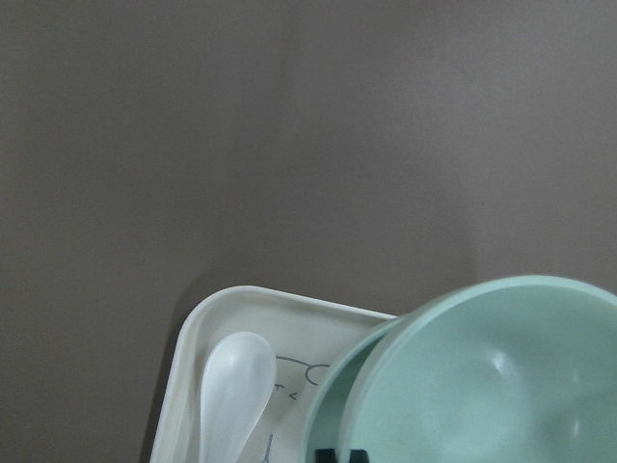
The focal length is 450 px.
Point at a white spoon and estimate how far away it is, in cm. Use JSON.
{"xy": [238, 378], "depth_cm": 22.7}
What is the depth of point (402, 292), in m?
0.254
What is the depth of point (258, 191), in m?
0.243
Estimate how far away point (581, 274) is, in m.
0.269
